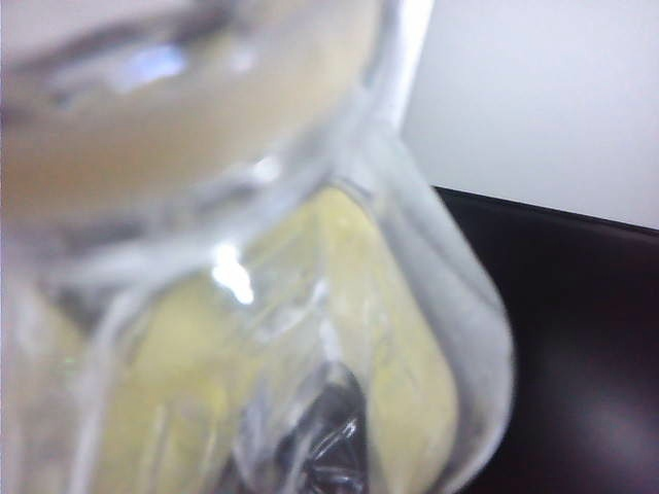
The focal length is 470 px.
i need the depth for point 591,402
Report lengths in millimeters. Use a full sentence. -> Along the camera's viewing axis, point 591,402 is 206 millimeters out.
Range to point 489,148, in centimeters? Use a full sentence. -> From where the picture was taken, point 489,148 is about 31.8 centimeters away.
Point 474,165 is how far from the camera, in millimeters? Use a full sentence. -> The distance from the camera to point 474,165 is 321 millimeters.
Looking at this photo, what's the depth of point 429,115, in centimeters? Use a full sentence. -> In camera coordinates, point 429,115 has a depth of 32.8 centimeters.
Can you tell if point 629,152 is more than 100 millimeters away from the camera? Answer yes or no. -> yes
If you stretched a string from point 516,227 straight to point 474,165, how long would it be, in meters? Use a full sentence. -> The straight-line distance between point 516,227 and point 474,165 is 0.119 meters.
